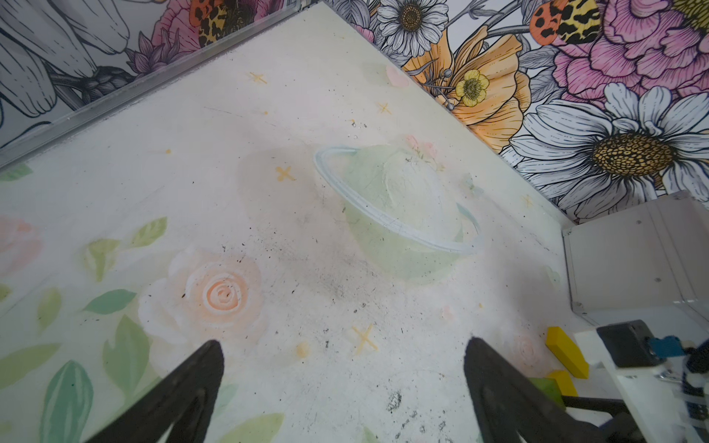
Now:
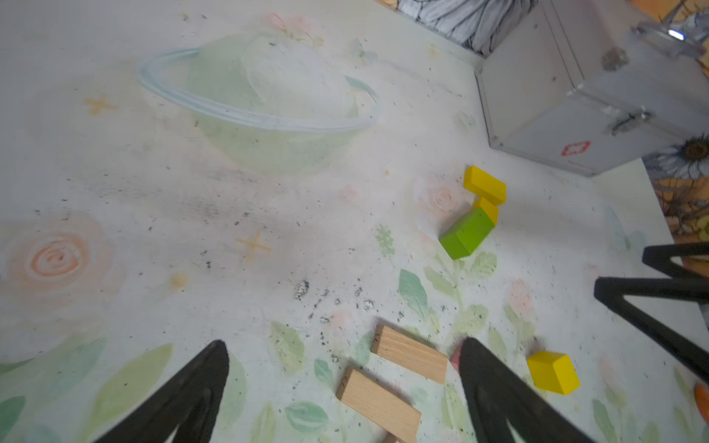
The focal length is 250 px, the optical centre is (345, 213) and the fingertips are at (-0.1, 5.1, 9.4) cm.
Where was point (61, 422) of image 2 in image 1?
out of view
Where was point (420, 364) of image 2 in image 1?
out of view
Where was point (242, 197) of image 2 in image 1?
[363, 288]
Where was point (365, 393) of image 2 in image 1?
out of view
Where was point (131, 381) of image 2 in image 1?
[244, 441]
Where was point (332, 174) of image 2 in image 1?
[435, 291]
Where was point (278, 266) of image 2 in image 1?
[380, 368]
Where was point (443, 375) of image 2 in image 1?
out of view
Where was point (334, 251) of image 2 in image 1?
[427, 371]
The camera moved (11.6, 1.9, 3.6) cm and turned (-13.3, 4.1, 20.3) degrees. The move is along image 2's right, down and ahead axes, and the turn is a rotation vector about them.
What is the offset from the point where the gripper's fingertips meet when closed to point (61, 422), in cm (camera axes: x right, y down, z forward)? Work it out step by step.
Same point in image 1: out of view, so can't triangulate
Depth by eye ≈ 16.1 cm
Right of the camera ≈ -18.4 cm
Down from the camera ≈ 12.7 cm
From the fingertips = (right, down, depth) − fingertips = (-18.4, 12.7, 16.1) − (-0.1, 5.1, 9.4) = (-18.3, 7.6, 6.7) cm
Would the fingertips close on that exact spot? no
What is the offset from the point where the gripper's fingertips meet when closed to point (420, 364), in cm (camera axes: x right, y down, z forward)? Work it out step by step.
Same point in image 1: out of view, so can't triangulate
Depth by eye ≈ 24.0 cm
Right of the camera ≈ 7.3 cm
Down from the camera ≈ 13.6 cm
From the fingertips = (right, down, depth) − fingertips = (7.3, 13.6, 24.0) − (-0.1, 5.1, 9.4) = (7.4, 8.5, 14.6) cm
Would the fingertips close on that exact spot? no
